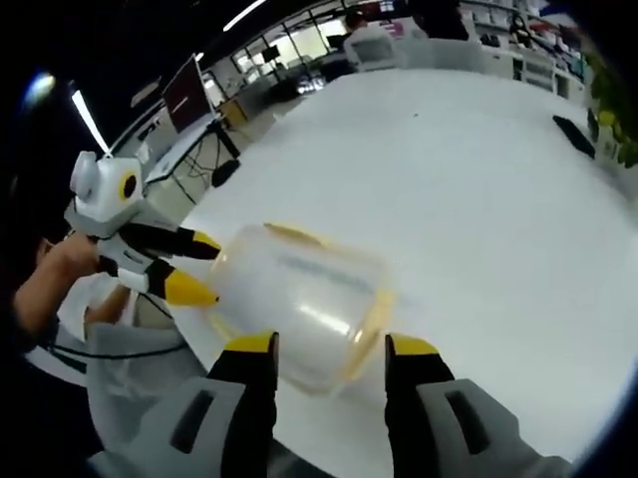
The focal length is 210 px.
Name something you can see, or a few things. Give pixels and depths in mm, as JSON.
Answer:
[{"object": "container", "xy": [299, 299], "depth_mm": 231}]

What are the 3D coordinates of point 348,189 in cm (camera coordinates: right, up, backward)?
(3.1, 7.8, -30.2)

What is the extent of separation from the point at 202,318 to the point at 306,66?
538.3cm

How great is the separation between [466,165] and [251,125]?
4159 millimetres

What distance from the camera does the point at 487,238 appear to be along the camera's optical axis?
18.3cm

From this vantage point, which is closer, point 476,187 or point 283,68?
point 476,187

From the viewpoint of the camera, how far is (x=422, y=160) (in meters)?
0.28

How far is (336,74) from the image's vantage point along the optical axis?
10.458 ft

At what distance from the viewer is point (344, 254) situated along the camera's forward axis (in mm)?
242

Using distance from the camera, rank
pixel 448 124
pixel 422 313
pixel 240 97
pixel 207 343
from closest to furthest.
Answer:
1. pixel 422 313
2. pixel 207 343
3. pixel 448 124
4. pixel 240 97

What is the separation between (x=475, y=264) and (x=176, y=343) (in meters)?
0.42

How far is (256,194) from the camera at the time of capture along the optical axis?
15.42 inches

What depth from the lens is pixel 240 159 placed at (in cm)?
55.7

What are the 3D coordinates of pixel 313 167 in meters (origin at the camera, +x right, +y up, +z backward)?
(-0.026, 0.138, -0.371)

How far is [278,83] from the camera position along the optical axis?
3.76 meters

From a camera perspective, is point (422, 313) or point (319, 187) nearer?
point (422, 313)

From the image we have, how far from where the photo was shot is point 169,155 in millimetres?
527

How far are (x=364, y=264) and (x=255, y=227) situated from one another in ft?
0.64
